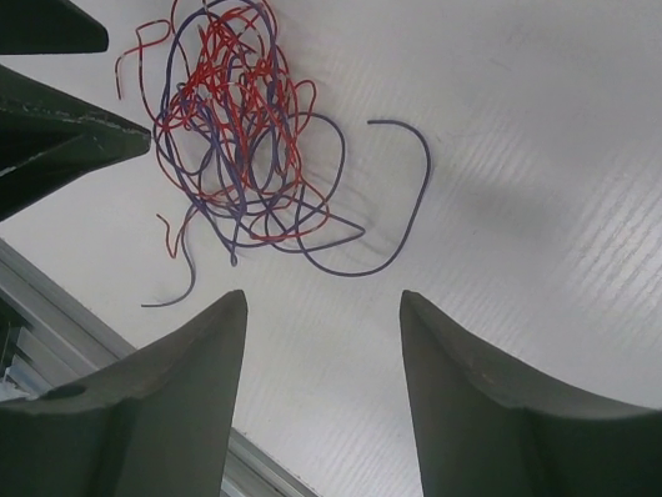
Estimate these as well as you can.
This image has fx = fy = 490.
The z-distance from the camera to the spot at (x=275, y=186) is 29 cm.
Of the pair the spot at (x=503, y=330) and the spot at (x=149, y=38), the one farther out is the spot at (x=149, y=38).
Measured from the camera, the spot at (x=43, y=101) is 16 cm away.
Of the spot at (x=201, y=39) and the spot at (x=652, y=246), the more remote from the camera is the spot at (x=201, y=39).
The distance separating the spot at (x=149, y=38) and the spot at (x=652, y=246) is roughly 31 cm.
The spot at (x=436, y=259) lies at roughly 26 cm from the camera.
